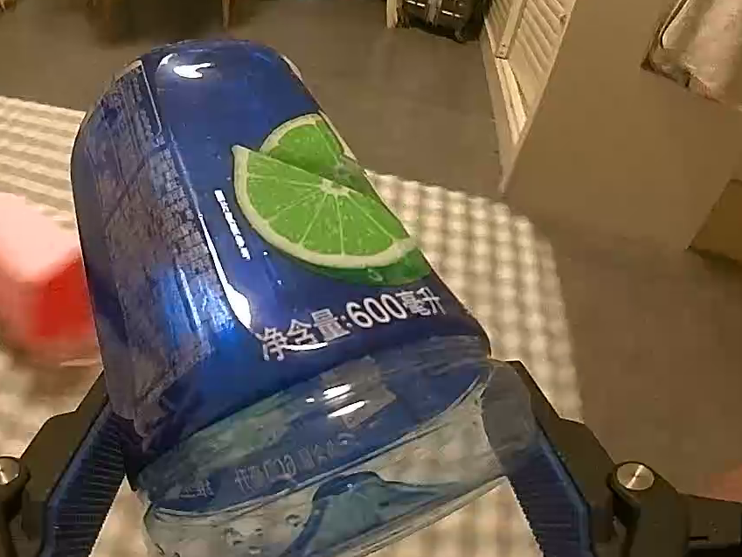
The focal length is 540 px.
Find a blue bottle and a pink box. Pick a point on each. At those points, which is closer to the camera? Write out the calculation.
Blue bottle: at (297, 377), depth ≈ 8.1 cm
Pink box: at (30, 282), depth ≈ 22.2 cm
Comparison: 8.1 < 22.2
Answer: blue bottle
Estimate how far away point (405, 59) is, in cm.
197.0
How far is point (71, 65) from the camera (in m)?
1.598
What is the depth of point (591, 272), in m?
1.188
